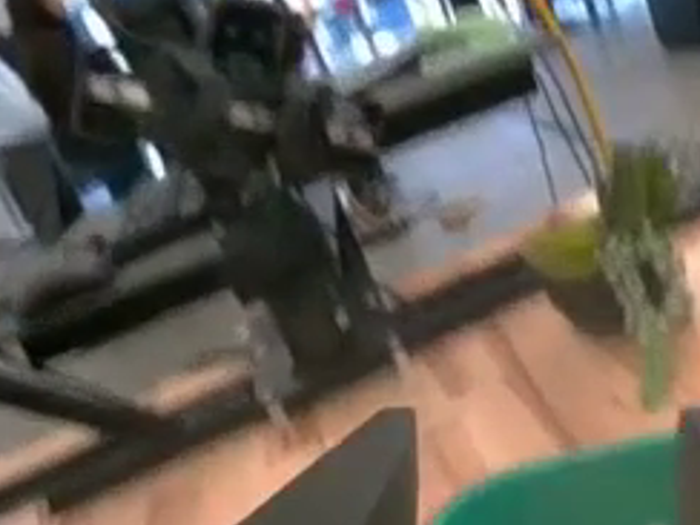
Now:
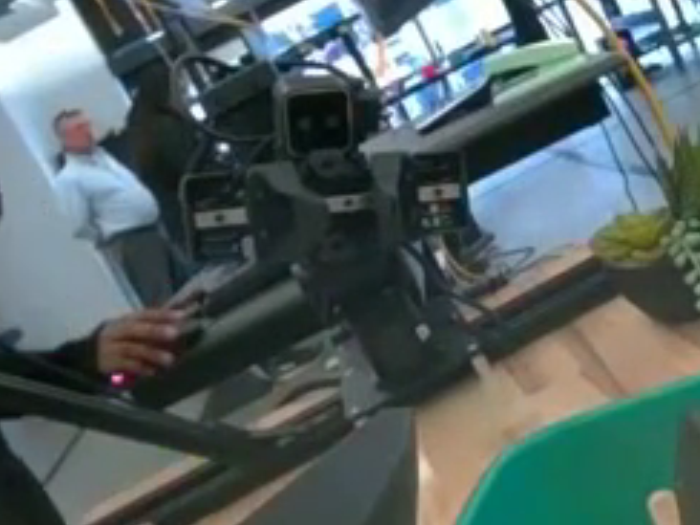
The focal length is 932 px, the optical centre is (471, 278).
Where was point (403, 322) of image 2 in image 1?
[320, 303]
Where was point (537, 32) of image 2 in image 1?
out of view
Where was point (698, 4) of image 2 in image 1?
out of view
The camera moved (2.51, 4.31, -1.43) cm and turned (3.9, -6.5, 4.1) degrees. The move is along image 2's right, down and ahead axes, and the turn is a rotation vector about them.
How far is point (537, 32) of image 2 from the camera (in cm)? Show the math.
Same point in image 1: out of view, so can't triangulate
Depth by eye ≈ 142.2 cm
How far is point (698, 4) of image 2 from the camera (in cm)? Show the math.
Same point in image 1: out of view, so can't triangulate
Depth by eye ≈ 491.4 cm
